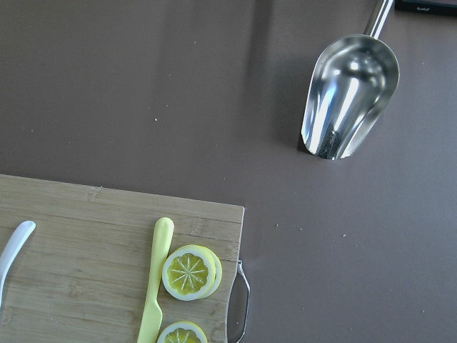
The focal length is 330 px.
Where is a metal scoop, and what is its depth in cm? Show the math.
Position in the image: (355, 74)
Endpoints: (318, 58), (390, 97)
Apparent size = sqrt((390 - 318)**2 + (97 - 58)**2) = 82 px
Actual size ~ 9.7 cm
Depth = focal length * actual size / apparent size = 330 * 9.7 / 82 = 39.0 cm
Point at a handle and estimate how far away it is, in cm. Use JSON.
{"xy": [380, 14], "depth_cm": 38.6}
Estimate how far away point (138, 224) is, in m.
0.397
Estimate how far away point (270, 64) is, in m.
0.439
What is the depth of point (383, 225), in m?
0.400
